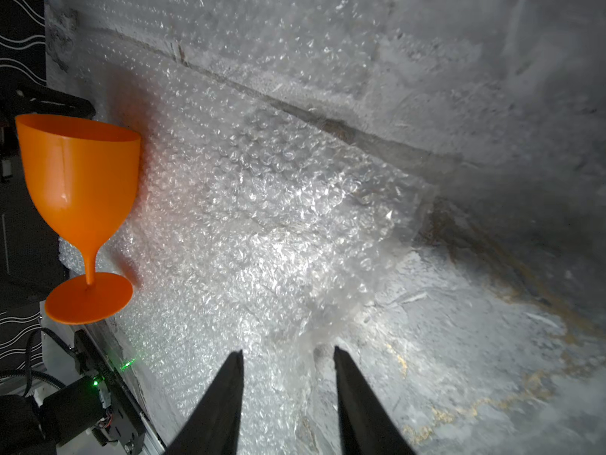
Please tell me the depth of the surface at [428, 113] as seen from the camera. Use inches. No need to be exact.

Roughly 5 inches from the viewpoint.

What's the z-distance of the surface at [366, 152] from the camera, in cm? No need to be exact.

Roughly 13 centimeters from the viewpoint.

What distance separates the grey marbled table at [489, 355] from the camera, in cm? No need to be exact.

About 12 centimeters.

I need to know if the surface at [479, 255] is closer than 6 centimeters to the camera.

No

